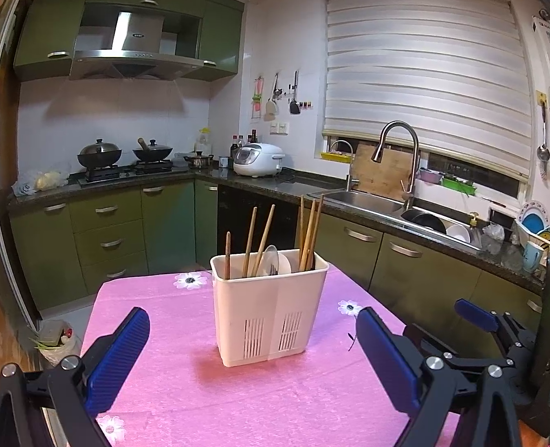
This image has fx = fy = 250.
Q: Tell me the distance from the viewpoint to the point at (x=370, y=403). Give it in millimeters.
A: 265 millimeters
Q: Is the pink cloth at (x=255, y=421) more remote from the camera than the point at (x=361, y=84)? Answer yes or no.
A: no
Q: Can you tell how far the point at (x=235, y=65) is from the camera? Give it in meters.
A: 1.818 meters
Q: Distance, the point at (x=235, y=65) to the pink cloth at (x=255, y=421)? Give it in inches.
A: 89.1 inches
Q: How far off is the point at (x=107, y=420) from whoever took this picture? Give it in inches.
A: 7.2 inches
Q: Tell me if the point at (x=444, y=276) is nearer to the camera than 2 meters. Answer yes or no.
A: yes
